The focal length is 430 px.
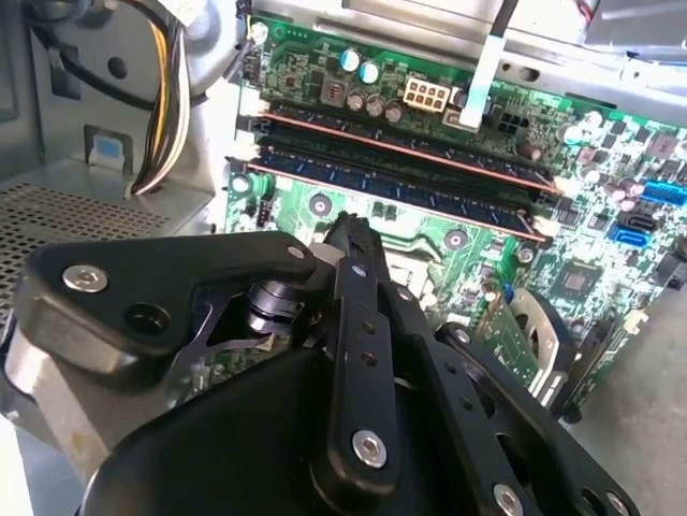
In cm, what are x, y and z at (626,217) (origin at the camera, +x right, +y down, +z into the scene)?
(14.1, -2.0, 20.9)

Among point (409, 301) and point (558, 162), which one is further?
point (558, 162)

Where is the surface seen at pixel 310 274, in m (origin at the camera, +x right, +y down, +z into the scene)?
(-0.008, 0.005, 0.110)

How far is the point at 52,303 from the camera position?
62mm

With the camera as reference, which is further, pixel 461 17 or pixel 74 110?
pixel 74 110

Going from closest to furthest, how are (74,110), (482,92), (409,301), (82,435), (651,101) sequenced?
(82,435) < (409,301) < (482,92) < (651,101) < (74,110)

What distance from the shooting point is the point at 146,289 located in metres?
0.07

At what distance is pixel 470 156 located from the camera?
0.642 ft

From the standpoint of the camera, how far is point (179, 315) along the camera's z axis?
0.236ft

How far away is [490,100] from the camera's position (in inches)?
7.64

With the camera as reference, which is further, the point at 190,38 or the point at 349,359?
the point at 190,38

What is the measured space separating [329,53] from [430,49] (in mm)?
48

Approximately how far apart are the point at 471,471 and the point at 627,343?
0.779 ft

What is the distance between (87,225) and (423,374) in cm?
16.0

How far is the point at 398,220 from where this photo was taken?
226 millimetres

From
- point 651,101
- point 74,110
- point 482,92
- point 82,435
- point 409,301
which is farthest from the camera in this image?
point 74,110

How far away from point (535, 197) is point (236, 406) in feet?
0.59

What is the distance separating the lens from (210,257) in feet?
0.30

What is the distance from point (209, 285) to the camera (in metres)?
0.09

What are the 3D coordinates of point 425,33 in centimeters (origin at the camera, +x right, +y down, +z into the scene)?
(3.9, -10.4, 19.6)

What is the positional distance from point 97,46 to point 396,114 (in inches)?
5.97

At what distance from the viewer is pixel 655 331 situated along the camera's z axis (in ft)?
0.76

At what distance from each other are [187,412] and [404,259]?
0.18 metres
